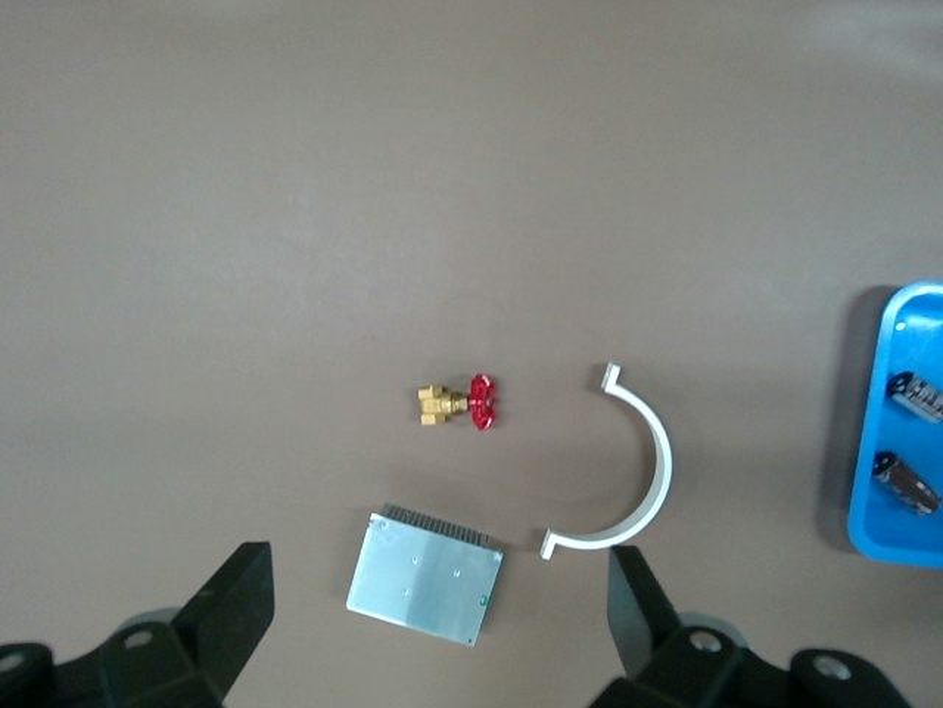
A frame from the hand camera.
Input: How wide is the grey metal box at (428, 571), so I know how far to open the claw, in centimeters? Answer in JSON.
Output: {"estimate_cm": 13}
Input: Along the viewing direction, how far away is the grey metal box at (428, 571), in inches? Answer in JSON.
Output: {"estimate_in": 21}
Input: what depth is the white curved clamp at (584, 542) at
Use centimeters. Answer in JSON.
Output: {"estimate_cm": 55}
